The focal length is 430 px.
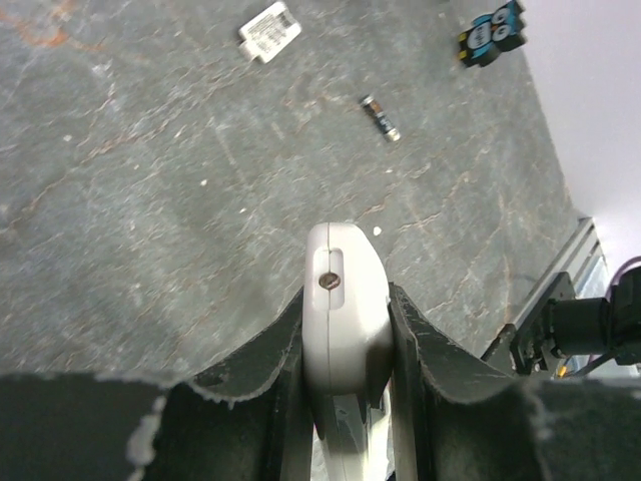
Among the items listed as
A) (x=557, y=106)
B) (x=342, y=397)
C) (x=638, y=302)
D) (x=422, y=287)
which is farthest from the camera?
(x=557, y=106)

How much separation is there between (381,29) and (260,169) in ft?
0.664

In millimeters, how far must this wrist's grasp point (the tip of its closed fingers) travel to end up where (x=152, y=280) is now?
107

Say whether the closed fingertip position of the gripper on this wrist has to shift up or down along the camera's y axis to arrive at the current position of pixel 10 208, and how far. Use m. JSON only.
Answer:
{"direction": "up", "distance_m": 0.032}

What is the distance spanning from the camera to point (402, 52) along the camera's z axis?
391mm

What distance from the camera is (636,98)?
1.937 ft

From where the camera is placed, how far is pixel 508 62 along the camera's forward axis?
0.566 meters

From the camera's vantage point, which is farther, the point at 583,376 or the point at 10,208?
the point at 583,376

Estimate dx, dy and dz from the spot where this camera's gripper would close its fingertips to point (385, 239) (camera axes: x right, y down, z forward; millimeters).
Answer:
(38, -20, 175)

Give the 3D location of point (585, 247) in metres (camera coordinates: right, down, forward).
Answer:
(0.416, 0.010, 0.638)

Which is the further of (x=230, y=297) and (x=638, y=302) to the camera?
(x=638, y=302)

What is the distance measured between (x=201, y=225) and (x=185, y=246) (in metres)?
0.014

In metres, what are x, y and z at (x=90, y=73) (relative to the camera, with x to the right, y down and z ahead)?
(-0.105, -0.077, 0.208)

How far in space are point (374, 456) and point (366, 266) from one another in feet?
0.192

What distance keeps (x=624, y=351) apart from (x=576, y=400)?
47.2cm

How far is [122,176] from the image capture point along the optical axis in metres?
0.209

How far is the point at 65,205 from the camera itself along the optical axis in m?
0.191

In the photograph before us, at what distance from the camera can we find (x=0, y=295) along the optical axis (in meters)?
0.172

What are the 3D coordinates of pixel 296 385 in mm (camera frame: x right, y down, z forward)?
(-5, 29, 88)

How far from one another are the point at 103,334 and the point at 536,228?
499mm

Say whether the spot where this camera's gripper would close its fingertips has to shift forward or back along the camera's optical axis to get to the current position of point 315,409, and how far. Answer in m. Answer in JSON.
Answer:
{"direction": "back", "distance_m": 0.046}

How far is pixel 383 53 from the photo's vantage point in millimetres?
368

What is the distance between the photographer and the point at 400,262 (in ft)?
1.088

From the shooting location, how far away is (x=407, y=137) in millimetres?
370

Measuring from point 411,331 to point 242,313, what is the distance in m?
0.150

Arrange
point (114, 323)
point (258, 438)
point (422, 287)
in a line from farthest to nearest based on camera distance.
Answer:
1. point (422, 287)
2. point (114, 323)
3. point (258, 438)

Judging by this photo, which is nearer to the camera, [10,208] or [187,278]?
[10,208]
